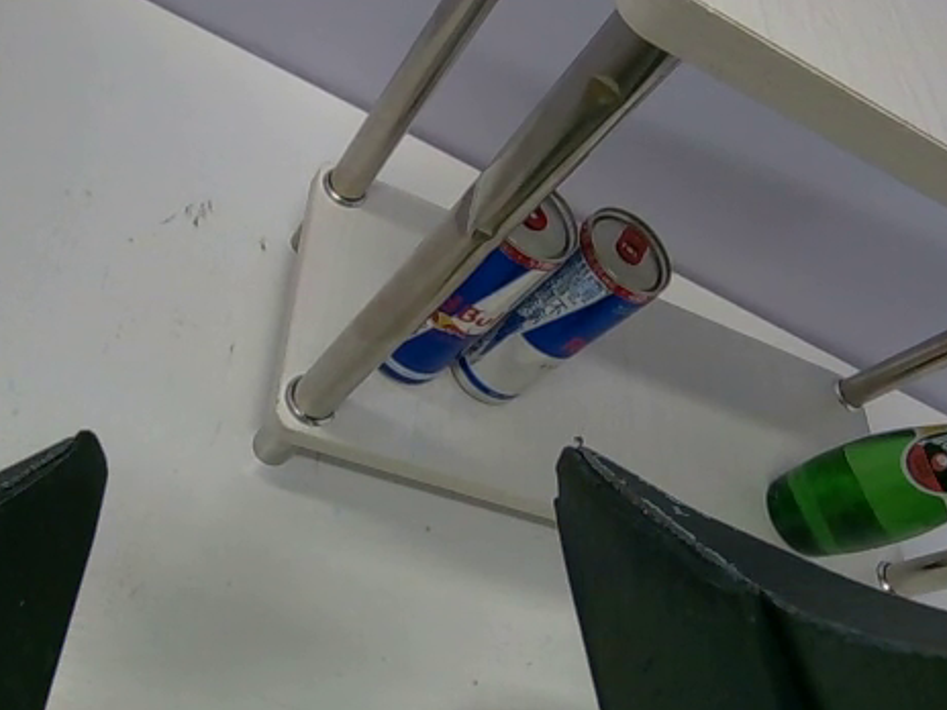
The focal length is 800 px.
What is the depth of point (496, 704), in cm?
47.0
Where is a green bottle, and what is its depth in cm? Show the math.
Position in the image: (876, 492)
Endpoints: (883, 432), (909, 537)
Apparent span = sqrt((909 - 883)**2 + (537 - 432)**2) = 108 px
True span ~ 6.5 cm
Distance = focal length * true span / apparent span = 800 * 6.5 / 108 = 48.1 cm
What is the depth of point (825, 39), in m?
0.229
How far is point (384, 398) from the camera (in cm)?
45.4
